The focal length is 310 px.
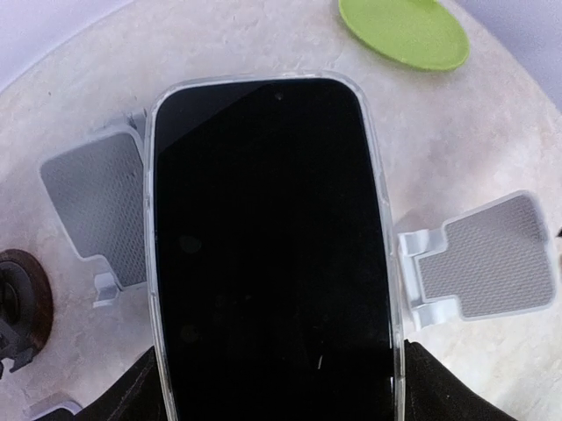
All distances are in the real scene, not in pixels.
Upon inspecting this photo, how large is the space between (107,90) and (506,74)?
1.429 ft

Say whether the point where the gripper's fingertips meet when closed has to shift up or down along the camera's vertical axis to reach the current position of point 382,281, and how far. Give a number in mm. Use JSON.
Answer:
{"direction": "up", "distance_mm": 30}

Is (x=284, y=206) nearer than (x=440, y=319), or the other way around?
(x=284, y=206)

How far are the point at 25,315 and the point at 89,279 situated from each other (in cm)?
6.7

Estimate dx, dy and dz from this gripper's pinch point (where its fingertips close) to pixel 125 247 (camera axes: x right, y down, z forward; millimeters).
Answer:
(-91, -30, 68)

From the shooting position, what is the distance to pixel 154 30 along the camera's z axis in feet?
0.876

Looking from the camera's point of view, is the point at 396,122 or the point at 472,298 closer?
the point at 472,298

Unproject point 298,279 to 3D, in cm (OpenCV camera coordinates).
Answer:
(0.5, 1.9, 8.6)

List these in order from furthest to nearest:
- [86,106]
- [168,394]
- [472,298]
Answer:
[86,106] → [472,298] → [168,394]

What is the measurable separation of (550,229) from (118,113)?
0.419m

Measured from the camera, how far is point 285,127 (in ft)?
0.305

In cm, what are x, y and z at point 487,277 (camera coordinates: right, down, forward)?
(11.7, 3.8, 14.6)

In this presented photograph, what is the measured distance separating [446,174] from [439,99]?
8.0 centimetres

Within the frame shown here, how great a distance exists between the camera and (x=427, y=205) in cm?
22.4

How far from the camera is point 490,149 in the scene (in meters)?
0.244

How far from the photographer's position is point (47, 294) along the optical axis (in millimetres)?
186

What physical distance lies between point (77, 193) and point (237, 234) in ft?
0.368

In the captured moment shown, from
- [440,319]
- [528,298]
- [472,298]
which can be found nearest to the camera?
[528,298]

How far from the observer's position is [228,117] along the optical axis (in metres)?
0.093

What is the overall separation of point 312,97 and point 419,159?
0.570 ft

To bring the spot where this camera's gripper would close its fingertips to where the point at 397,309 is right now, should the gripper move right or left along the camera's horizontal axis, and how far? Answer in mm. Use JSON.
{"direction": "right", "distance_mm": 34}

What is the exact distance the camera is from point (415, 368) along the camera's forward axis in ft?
0.261

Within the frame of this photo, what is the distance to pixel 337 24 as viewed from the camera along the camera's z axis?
27.7 centimetres

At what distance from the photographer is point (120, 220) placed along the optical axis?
0.507 ft

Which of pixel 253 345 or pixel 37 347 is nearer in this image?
pixel 253 345

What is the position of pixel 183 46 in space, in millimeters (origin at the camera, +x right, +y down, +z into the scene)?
(-94, -158, 260)

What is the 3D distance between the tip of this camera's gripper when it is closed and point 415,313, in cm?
13.1
